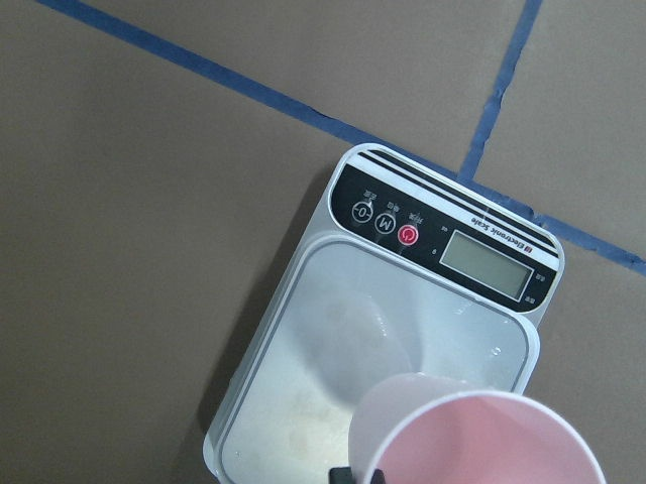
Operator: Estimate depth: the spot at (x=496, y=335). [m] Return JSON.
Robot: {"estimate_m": 0.261}
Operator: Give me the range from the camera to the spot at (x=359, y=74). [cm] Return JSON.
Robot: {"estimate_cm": 27.7}
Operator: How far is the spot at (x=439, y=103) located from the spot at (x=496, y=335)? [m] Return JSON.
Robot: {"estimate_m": 0.140}
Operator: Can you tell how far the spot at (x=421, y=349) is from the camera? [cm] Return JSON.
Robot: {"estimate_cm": 25.6}
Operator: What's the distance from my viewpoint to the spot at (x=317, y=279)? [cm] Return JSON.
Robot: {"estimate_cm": 24.8}
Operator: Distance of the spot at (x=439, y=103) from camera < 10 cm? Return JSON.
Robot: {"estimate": false}
